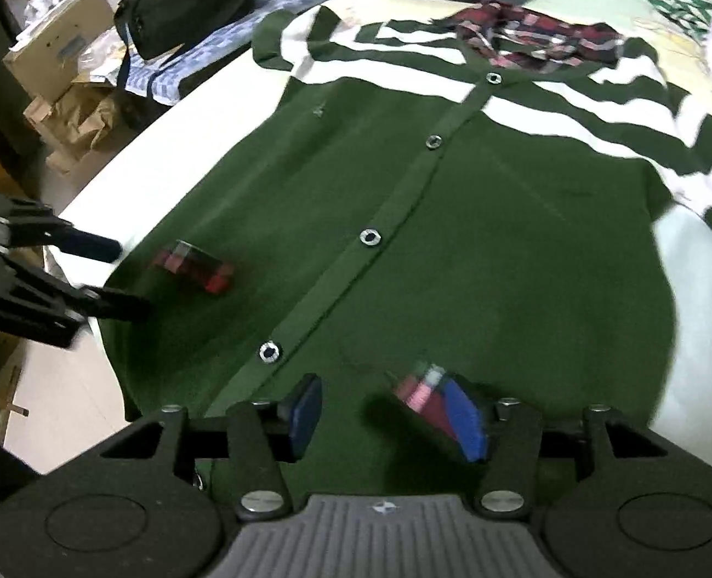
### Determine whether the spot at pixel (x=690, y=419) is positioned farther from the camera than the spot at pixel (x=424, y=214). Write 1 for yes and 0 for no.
0

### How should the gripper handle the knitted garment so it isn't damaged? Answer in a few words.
Pinch the fabric gently, without snagging it

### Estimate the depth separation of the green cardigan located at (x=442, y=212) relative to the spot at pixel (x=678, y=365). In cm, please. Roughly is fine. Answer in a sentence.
Subtracting the depth of the spot at pixel (x=678, y=365) from that of the green cardigan located at (x=442, y=212) gives 8 cm.

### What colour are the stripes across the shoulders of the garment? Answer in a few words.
White

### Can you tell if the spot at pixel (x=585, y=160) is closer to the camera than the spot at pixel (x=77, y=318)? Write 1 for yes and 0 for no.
0

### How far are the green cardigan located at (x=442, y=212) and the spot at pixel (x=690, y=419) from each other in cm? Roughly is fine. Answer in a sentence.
The direct distance between the green cardigan located at (x=442, y=212) and the spot at pixel (x=690, y=419) works out to 17 cm.

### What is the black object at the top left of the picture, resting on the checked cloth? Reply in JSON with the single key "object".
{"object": "black bag"}

